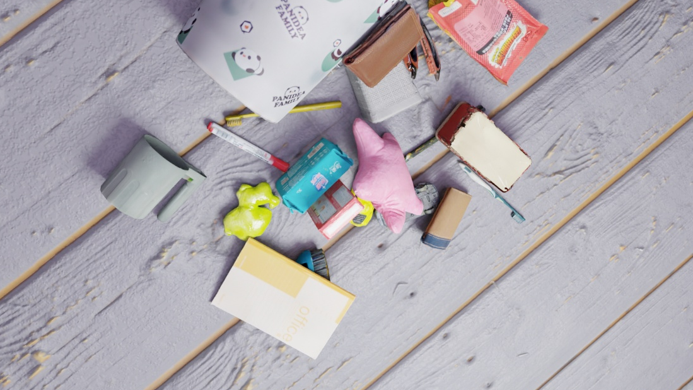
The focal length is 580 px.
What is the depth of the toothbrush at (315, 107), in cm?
94.7
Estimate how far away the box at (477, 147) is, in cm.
102.1
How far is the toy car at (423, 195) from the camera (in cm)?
103.7
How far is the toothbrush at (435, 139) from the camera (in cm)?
103.5
